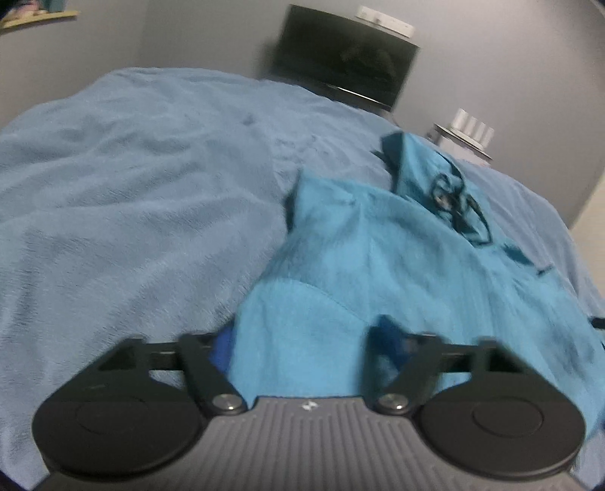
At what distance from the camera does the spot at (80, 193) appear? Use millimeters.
about 223 mm
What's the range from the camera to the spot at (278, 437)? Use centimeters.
about 5.2 cm
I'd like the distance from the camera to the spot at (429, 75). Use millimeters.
about 1463 mm
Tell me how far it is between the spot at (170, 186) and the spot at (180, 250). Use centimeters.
about 9.8 cm
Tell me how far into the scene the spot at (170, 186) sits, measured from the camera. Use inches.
about 11.0 in
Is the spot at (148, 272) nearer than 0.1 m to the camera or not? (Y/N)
N
